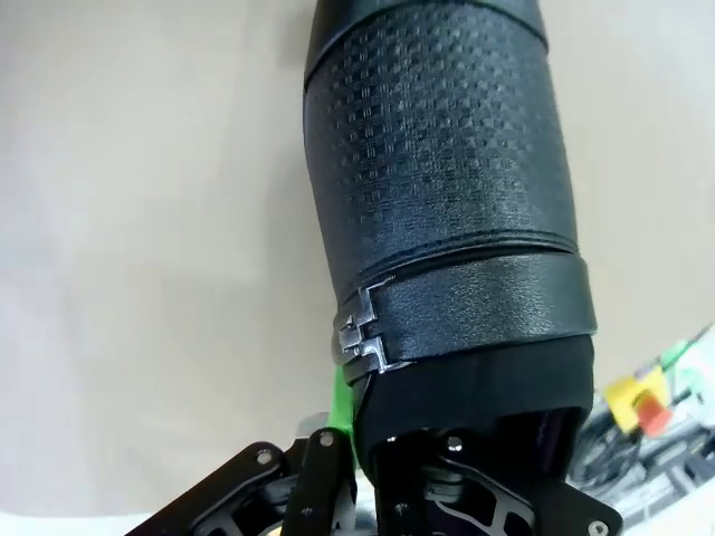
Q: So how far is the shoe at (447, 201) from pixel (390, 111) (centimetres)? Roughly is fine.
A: 3 centimetres
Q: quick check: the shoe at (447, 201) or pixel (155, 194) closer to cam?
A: the shoe at (447, 201)
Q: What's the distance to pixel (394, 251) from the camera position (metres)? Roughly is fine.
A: 0.10 metres
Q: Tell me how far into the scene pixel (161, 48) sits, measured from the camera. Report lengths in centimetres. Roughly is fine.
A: 14 centimetres
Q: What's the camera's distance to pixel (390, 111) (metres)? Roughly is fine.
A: 0.10 metres
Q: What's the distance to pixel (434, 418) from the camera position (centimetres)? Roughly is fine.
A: 10 centimetres
